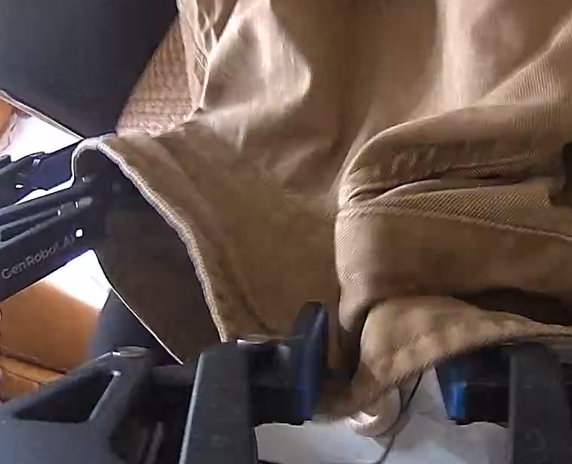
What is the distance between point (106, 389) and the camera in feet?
0.283

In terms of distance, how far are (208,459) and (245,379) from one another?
0.021m

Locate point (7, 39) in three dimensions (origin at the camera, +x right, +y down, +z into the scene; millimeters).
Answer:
(-324, -207, 559)

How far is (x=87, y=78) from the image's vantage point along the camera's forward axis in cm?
61.2

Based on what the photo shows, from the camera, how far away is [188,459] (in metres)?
0.066

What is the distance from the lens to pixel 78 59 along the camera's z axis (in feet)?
1.975

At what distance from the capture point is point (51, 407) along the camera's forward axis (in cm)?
8.0

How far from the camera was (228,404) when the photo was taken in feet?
0.255

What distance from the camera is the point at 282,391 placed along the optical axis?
9.1 centimetres

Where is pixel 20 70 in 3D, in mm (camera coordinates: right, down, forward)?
(-308, -174, 574)

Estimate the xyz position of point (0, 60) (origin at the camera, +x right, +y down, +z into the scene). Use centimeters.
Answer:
(-33.1, -18.3, 56.1)

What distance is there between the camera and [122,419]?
0.073m

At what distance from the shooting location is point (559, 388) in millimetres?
73
